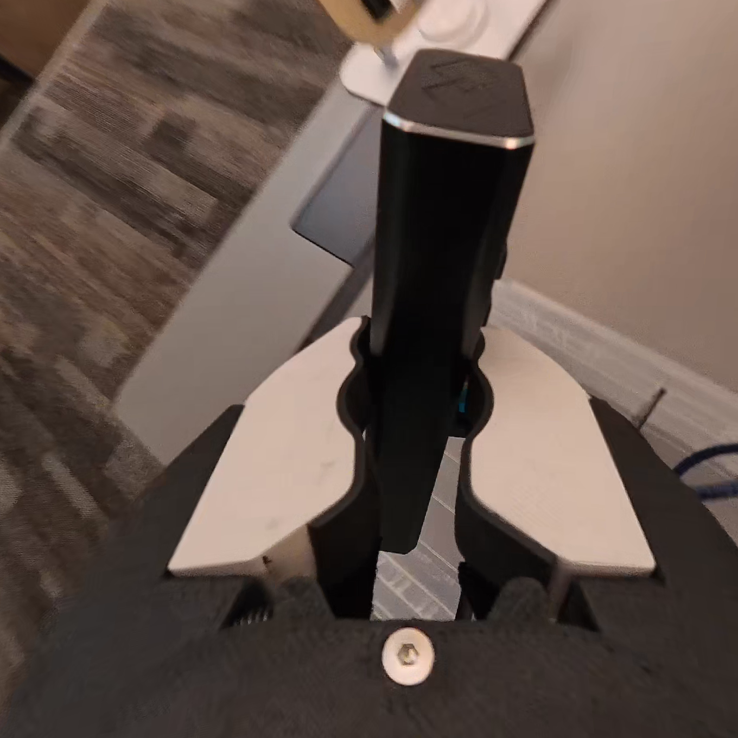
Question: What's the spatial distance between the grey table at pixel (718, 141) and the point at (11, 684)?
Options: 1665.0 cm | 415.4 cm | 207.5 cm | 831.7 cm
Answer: 207.5 cm

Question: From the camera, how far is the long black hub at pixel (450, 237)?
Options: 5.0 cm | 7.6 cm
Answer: 7.6 cm

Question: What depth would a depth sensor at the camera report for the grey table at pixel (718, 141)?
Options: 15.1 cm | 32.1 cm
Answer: 32.1 cm

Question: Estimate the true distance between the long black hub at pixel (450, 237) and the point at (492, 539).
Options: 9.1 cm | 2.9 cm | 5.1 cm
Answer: 5.1 cm

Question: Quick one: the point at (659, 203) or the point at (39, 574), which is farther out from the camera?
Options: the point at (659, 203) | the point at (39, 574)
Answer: the point at (39, 574)

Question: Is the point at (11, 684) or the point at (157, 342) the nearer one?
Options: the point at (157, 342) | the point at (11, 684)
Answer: the point at (157, 342)

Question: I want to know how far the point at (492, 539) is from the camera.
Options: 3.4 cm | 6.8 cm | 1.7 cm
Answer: 6.8 cm

